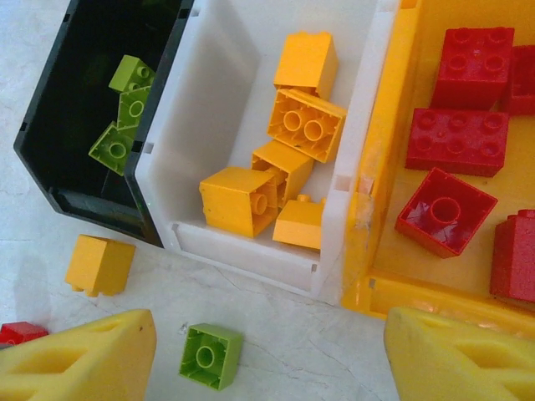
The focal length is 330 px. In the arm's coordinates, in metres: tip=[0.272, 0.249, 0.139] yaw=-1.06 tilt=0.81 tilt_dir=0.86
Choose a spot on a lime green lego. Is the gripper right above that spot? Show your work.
Lime green lego: pixel (212, 348)
Where the gripper would land: (336, 310)
Error right in the picture ≈ -0.074 m
Error up in the picture ≈ -0.022 m
Picture right, in the arm's axes = (cos(yaw), sin(yaw)) = (cos(-1.06), sin(-1.06)) = (0.489, -0.872)
Picture up, in the arm's axes = (-sin(yaw), cos(yaw)) = (0.872, 0.489)
Move = error right × picture right + error up × picture up = -0.074 × (0.489, -0.872) + (-0.022) × (0.872, 0.489) = (-0.055, 0.054) m
Target = tip + move = (0.272, 0.249) + (-0.055, 0.054) = (0.217, 0.303) m
Length of the move = √((-0.055)² + 0.054²) = 0.077 m
Lined up (within 0.02 m)? 0.077 ≥ 0.02, so no
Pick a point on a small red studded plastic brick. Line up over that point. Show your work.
Small red studded plastic brick: pixel (476, 53)
Where the gripper would land: (336, 310)
Error right in the picture ≈ 0.088 m
Error up in the picture ≈ 0.129 m
Picture right, in the arm's axes = (cos(yaw), sin(yaw)) = (cos(-1.06), sin(-1.06)) = (0.489, -0.872)
Picture up, in the arm's axes = (-sin(yaw), cos(yaw)) = (0.872, 0.489)
Move = error right × picture right + error up × picture up = 0.088 × (0.489, -0.872) + 0.129 × (0.872, 0.489) = (0.156, -0.014) m
Target = tip + move = (0.272, 0.249) + (0.156, -0.014) = (0.428, 0.235) m
Length of the move = √(0.156² + (-0.014)²) = 0.157 m
Lined up already (within 0.02 m)? 0.157 ≥ 0.02, so no
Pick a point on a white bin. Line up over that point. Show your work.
White bin: pixel (212, 114)
Where the gripper would land: (336, 310)
Error right in the picture ≈ -0.068 m
Error up in the picture ≈ 0.129 m
Picture right, in the arm's axes = (cos(yaw), sin(yaw)) = (cos(-1.06), sin(-1.06)) = (0.489, -0.872)
Picture up, in the arm's axes = (-sin(yaw), cos(yaw)) = (0.872, 0.489)
Move = error right × picture right + error up × picture up = -0.068 × (0.489, -0.872) + 0.129 × (0.872, 0.489) = (0.079, 0.122) m
Target = tip + move = (0.272, 0.249) + (0.079, 0.122) = (0.351, 0.371) m
Length of the move = √(0.079² + 0.122²) = 0.145 m
Lined up already (within 0.02 m)? 0.145 ≥ 0.02, so no
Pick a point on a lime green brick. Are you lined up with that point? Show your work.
Lime green brick: pixel (112, 148)
Where the gripper would land: (336, 310)
Error right in the picture ≈ -0.170 m
Error up in the picture ≈ 0.128 m
Picture right, in the arm's axes = (cos(yaw), sin(yaw)) = (cos(-1.06), sin(-1.06)) = (0.489, -0.872)
Picture up, in the arm's axes = (-sin(yaw), cos(yaw)) = (0.872, 0.489)
Move = error right × picture right + error up × picture up = -0.170 × (0.489, -0.872) + 0.128 × (0.872, 0.489) = (0.028, 0.211) m
Target = tip + move = (0.272, 0.249) + (0.028, 0.211) = (0.300, 0.460) m
Length of the move = √(0.028² + 0.211²) = 0.213 m
Lined up (within 0.02 m)? 0.213 ≥ 0.02, so no
